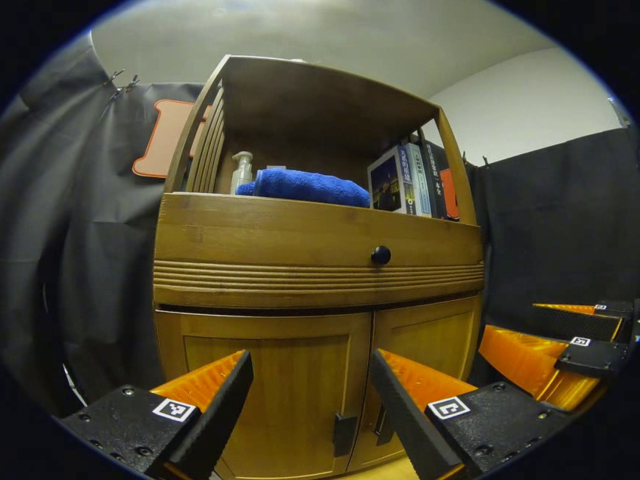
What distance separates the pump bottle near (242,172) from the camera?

17.9 in

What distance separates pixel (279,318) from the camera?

9.5 in

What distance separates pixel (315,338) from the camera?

10.2 in

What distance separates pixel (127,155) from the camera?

16.5 in

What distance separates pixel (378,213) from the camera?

12.2 in

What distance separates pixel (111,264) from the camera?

14.5 in

